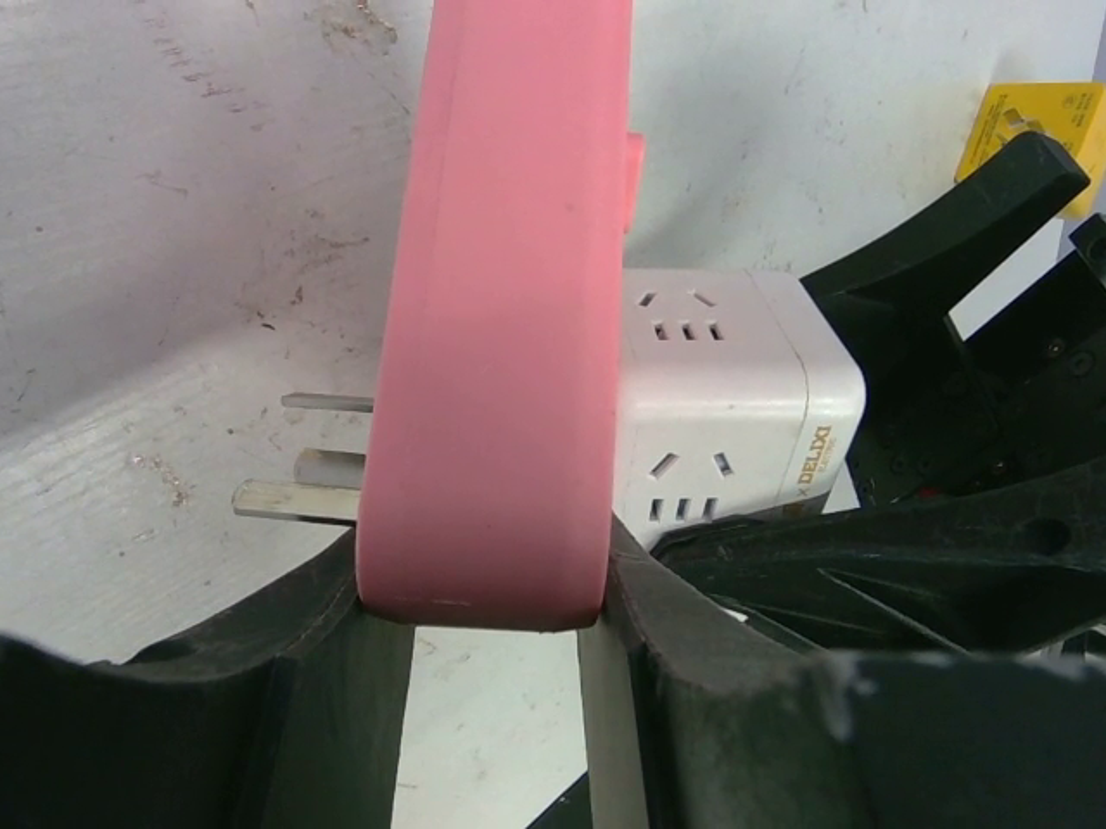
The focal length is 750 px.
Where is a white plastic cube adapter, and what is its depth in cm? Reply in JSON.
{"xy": [742, 401], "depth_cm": 16.2}
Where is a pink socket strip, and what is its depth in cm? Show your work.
Position in the image: (486, 482)
Edge pixels: (391, 301), (619, 319)
Apparent size = sqrt((619 - 391)^2 + (319 - 301)^2) = 229 px
Actual size: about 3.1 cm
Depth = focal length * actual size / apparent size = 750 * 3.1 / 229 = 10.2 cm
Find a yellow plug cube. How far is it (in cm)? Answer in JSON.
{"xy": [1067, 111], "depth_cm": 41.3}
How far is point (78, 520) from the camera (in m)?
0.19
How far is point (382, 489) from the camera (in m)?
0.10
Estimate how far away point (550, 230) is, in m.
0.10
